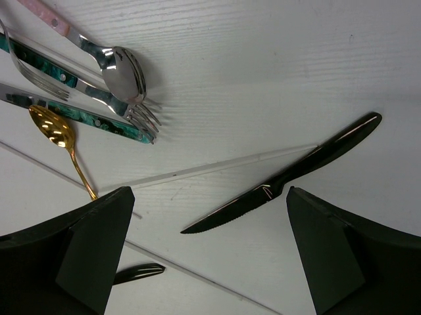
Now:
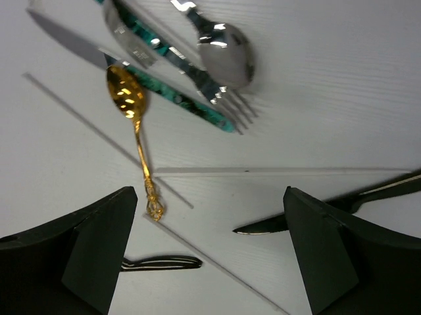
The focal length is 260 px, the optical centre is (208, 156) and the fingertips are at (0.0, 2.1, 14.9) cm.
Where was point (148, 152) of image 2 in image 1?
[90, 175]
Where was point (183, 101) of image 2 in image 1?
[102, 123]
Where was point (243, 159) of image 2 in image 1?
[169, 165]
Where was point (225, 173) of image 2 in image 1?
[159, 180]
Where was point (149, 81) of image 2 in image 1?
[70, 112]
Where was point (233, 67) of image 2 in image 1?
[127, 85]
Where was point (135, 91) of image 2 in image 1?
[59, 123]
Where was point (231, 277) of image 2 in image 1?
[193, 276]
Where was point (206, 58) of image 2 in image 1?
[107, 81]
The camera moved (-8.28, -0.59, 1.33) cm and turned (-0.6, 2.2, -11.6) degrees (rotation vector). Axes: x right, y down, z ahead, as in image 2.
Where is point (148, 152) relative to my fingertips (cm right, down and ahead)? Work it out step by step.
Same point in image 1: (90, 175)
Lens distortion: small
Without the rotation = (90, 175) rotated by (0.6, -2.2, 11.6) degrees = (77, 147)
Parallax in x = 77 − 148 = -71 px
Pixels from centre = 77 − 208 = -131 px
Depth = (focal length × move right − pixels from centre × move ahead) / parallax = (260 × (-8.28) − (-131) × 1.33) / (-71) = (-2152.8 − (-174.23)) / (-71) = -1978.57 / (-71) = 27.9 cm
Right of the camera = (x − centre x) × depth / focal length = (148 − 208) × 27.9 / 260 = -6.4 cm
Down from the camera = (y − centre y) × depth / focal length = (152 − 156) × 27.9 / 260 = -0.4 cm
From the fingertips = (right, down, depth) − fingertips = (-6.4, -0.4, 27.9) − (0.0, 2.1, 14.9) = (-6.4, -2.5, 13.0) cm
Between the fingers? no
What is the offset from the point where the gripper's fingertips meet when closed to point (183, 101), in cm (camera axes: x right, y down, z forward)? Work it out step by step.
Same point in image 1: (102, 123)
Lens distortion: small
Without the rotation = (102, 123) rotated by (0.6, -2.2, 11.6) degrees = (99, 98)
Parallax in x = 99 − 183 = -84 px
Pixels from centre = 99 − 208 = -109 px
Depth = (focal length × move right − pixels from centre × move ahead) / parallax = (260 × (-8.28) − (-109) × 1.33) / (-84) = (-2152.8 − (-144.97)) / (-84) = -2007.83 / (-84) = 23.9 cm
Right of the camera = (x − centre x) × depth / focal length = (183 − 208) × 23.9 / 260 = -2.3 cm
Down from the camera = (y − centre y) × depth / focal length = (101 − 156) × 23.9 / 260 = -5.1 cm
From the fingertips = (right, down, depth) − fingertips = (-2.3, -5.1, 23.9) − (0.0, 2.1, 14.9) = (-2.3, -7.2, 9.0) cm
Between the fingers? no
